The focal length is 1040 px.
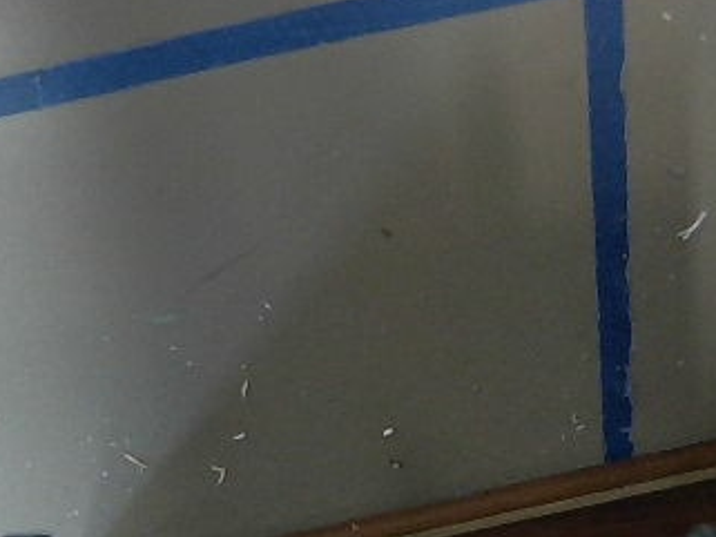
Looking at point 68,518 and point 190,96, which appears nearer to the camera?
point 190,96

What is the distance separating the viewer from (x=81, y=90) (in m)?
0.256

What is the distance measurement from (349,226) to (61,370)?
93 mm

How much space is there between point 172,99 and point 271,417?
10.4 centimetres

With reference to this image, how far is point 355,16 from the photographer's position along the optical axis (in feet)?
0.839

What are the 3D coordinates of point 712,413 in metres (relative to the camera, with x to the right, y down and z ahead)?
(0.110, 0.045, 0.332)

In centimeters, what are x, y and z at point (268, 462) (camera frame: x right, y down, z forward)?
(-2.8, 6.0, 32.0)

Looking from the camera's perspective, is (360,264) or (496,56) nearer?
(496,56)

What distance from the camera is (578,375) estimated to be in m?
0.318

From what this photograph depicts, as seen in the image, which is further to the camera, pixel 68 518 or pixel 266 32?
pixel 68 518

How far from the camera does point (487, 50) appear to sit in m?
0.264

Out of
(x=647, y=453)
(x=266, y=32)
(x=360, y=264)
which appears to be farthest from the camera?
(x=647, y=453)

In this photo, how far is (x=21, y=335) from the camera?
0.288 m

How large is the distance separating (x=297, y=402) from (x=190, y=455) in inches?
1.48

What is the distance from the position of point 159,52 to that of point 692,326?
17.3cm

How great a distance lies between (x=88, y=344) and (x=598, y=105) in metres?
0.153

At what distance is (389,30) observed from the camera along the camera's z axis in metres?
0.258

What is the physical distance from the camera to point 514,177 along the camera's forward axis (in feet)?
0.926

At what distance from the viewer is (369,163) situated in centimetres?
27.5

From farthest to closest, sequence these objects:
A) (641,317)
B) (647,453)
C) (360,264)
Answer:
(647,453)
(641,317)
(360,264)

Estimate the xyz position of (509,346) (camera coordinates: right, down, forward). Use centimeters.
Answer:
(4.4, 2.3, 30.9)

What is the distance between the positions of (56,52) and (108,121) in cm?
2.1

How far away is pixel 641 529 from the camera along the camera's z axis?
1.020 ft
